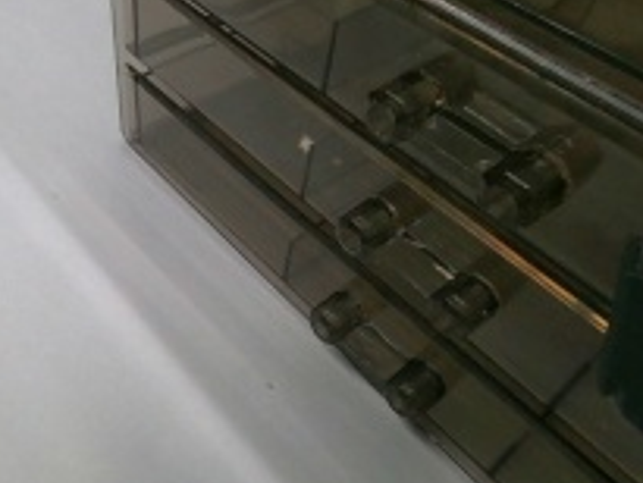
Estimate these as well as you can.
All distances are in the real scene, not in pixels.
Operator: Distance of the spot at (x=308, y=368) relative to the spot at (x=308, y=468)?
Robot: 27 mm
Operator: Between the spot at (x=180, y=54) and the spot at (x=26, y=23), what's closest to the camera?
Robot: the spot at (x=180, y=54)
Operator: Please compute the straight-line distance between the spot at (x=26, y=23) and the spot at (x=180, y=54).
Robot: 129 mm
Operator: What's the camera depth reading for the spot at (x=258, y=286)?
Robot: 202 mm
Operator: Checking: how far is the spot at (x=196, y=349) from my camera right now?
Robot: 185 mm
Operator: Depth to the spot at (x=308, y=368), please.
Robot: 187 mm
